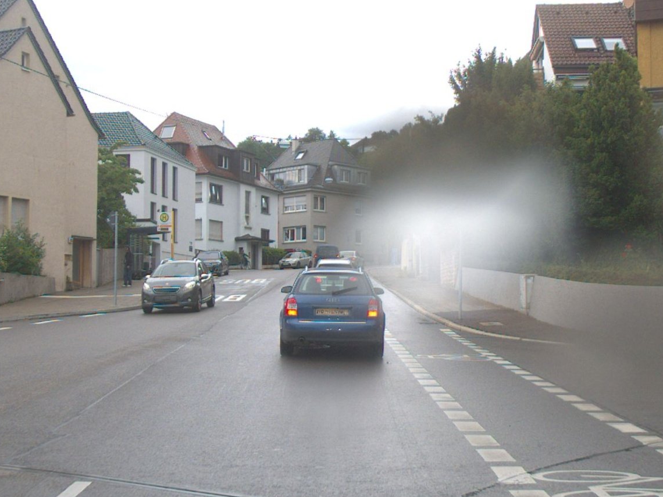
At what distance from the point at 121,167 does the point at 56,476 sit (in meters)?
48.5

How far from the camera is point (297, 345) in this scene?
14.6 meters

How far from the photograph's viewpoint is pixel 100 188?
4932 centimetres

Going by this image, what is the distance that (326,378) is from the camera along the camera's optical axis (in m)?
12.9

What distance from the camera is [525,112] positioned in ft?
80.6

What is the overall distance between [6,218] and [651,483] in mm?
32426

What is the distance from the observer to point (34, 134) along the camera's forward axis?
36.8 m

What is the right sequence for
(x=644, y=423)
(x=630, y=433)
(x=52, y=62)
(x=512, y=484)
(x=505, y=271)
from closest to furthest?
(x=512, y=484)
(x=630, y=433)
(x=644, y=423)
(x=505, y=271)
(x=52, y=62)

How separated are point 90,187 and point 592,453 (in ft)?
126

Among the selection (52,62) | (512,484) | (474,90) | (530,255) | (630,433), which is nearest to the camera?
(512,484)

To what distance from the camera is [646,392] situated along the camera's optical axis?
11.5 metres

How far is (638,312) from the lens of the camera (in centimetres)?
2058

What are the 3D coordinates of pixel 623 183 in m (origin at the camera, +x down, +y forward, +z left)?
(-1.42, 21.60, -6.74)

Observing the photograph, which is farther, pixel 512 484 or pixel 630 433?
pixel 630 433

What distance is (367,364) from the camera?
48.2 ft

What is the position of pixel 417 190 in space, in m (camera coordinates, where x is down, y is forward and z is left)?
(-2.79, 47.24, -4.34)

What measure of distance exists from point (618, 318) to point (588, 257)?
133 inches

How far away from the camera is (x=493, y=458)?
7448 mm

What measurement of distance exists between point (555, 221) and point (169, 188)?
151 ft

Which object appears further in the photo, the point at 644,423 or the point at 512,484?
the point at 644,423

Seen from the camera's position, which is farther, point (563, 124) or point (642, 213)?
point (563, 124)

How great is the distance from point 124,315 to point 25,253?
806 centimetres

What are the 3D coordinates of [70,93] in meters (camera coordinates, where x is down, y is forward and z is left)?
(-6.63, 42.40, 11.73)
